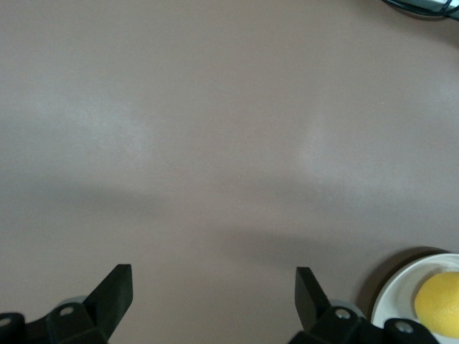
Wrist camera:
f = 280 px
The sideways and vertical offset from the gripper's axis to the cream-white plate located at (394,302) is 216 millimetres right and 114 millimetres down.
For the TCP to aim directly at the lemon, the required in-plane correction is 254 millimetres right and 97 millimetres down.
Along the gripper's pointing direction, the cream-white plate lies ahead of the fingertips by 174 millimetres.
